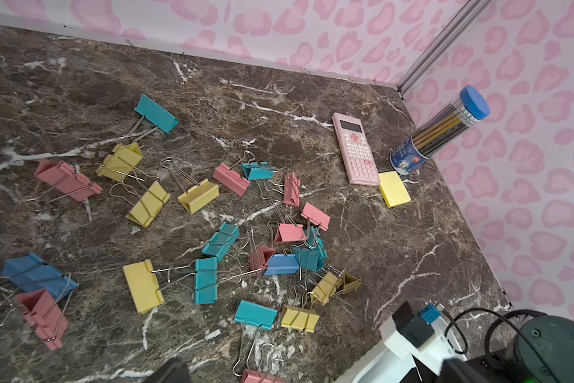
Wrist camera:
> Which is farther from the fingertips of the gripper in this image, the teal binder clip located at (x=148, y=108) or the pink clip located at (x=226, y=175)?
A) the teal binder clip
B) the pink clip
A
> On screen, must the pink clip located at (x=226, y=175) move down or up to reach the blue binder clip located at (x=30, y=274)?
A) down
B) up
A
> is the blue binder clip located at (x=30, y=274) left of your jaws?
A) Yes
B) No
A
> would the teal binder clip located at (x=148, y=108) travel farther from the camera or closer to it on its way to the blue binder clip located at (x=30, y=274)?
A) farther
B) closer
B
